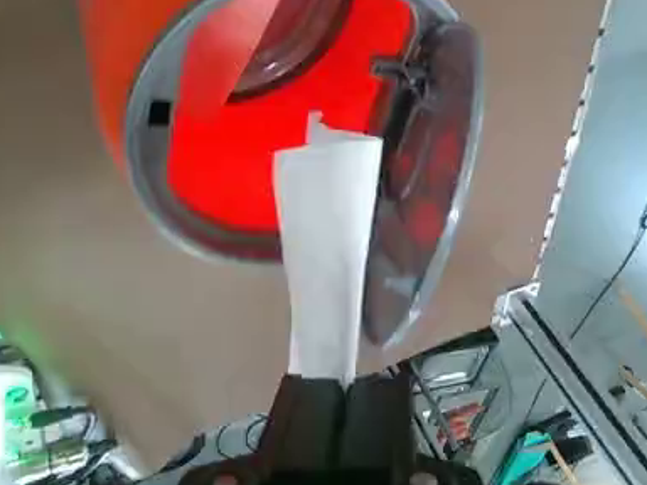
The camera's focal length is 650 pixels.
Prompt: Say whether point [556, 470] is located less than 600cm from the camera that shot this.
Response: yes

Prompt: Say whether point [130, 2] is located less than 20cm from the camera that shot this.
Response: no

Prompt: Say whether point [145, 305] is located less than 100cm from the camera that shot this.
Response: yes

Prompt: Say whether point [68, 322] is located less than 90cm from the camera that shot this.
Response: yes

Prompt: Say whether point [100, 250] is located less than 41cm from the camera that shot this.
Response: no

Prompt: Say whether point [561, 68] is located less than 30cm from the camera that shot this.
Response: no

